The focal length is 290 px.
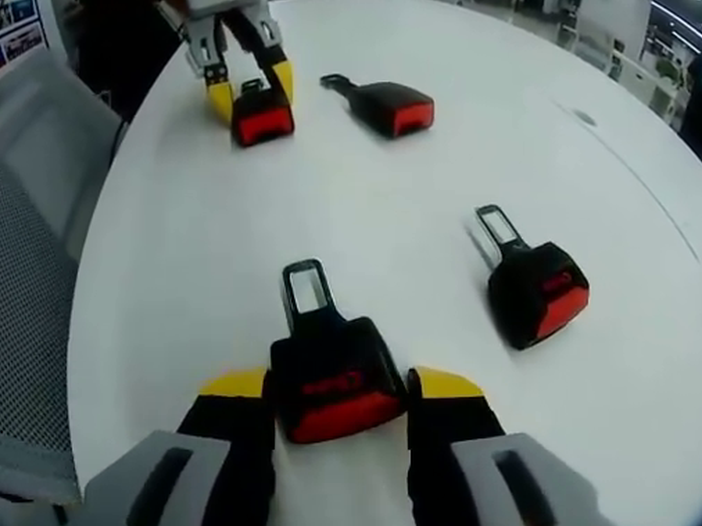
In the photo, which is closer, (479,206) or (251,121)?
(479,206)

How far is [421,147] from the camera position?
8.89 inches

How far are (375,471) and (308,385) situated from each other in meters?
0.051

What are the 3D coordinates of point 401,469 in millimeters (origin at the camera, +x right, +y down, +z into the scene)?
(23, 89, 102)

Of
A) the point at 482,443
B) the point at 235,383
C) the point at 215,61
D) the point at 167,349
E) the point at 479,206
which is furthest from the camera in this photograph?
the point at 215,61

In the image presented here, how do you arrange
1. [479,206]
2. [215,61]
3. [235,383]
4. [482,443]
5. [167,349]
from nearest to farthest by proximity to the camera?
[482,443], [235,383], [167,349], [479,206], [215,61]

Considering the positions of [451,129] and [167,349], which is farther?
[451,129]

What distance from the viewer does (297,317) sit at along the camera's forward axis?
0.137m

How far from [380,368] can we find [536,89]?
0.489 m

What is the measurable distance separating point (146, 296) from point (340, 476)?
5.79 inches

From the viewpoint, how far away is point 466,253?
0.543 feet

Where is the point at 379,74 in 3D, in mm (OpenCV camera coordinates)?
(42, -247, 327)

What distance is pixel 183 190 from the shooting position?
20.0 centimetres

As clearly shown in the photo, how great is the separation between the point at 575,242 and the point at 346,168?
18.4 centimetres

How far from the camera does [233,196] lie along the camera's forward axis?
19.4 cm

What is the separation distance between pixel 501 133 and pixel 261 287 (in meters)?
0.264

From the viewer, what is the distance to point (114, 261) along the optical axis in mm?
161

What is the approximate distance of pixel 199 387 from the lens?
4.72 inches

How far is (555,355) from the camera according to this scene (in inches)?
4.98

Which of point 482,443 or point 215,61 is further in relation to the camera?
point 215,61

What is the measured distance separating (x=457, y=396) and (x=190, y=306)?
139 millimetres

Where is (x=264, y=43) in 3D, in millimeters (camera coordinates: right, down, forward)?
(-85, -223, 227)

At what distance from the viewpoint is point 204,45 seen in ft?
0.662
